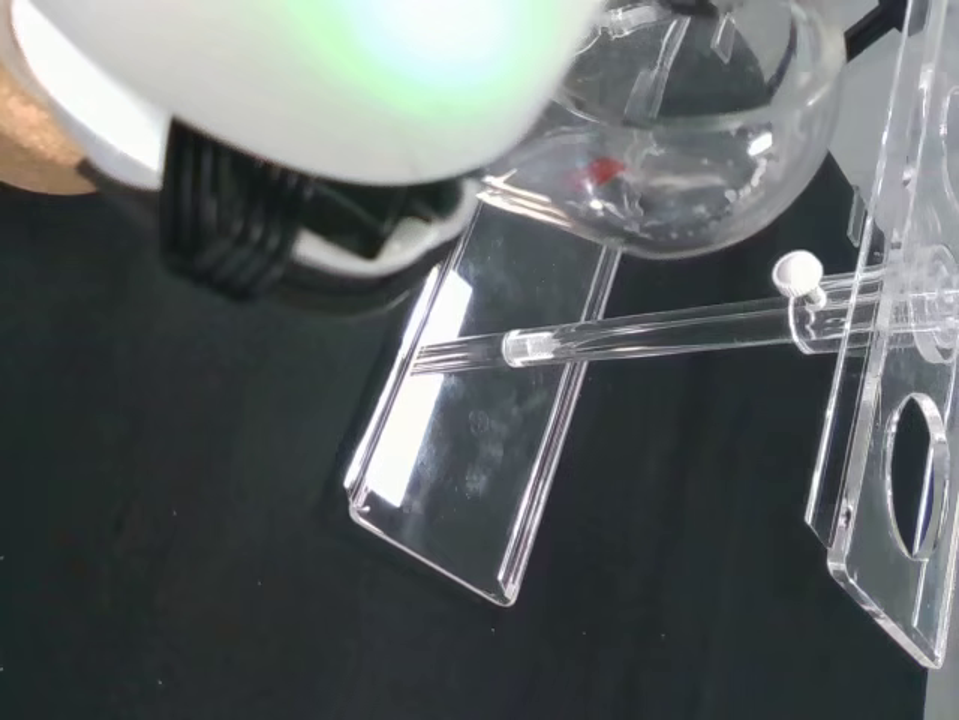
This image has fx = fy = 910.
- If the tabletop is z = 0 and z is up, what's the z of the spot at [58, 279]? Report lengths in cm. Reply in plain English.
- Relative to the tabletop, the height of the spot at [58, 279] is 0.0 centimeters.
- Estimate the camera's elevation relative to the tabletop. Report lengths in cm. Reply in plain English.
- The camera is 26.9 centimeters above the tabletop.
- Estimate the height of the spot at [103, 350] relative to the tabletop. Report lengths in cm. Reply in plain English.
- Relative to the tabletop, the height of the spot at [103, 350] is 0.0 centimeters.
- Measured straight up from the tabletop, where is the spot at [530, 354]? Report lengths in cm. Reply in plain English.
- Measured up from the tabletop, the spot at [530, 354] is at 2.2 centimeters.
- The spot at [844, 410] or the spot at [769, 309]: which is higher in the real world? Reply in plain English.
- Of the spot at [844, 410] and the spot at [769, 309], the spot at [844, 410] is higher.
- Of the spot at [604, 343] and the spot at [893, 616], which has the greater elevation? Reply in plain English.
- Of the spot at [604, 343] and the spot at [893, 616], the spot at [893, 616] is higher.
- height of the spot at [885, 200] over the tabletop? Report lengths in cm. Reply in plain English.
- Relative to the tabletop, the height of the spot at [885, 200] is 17.2 centimeters.
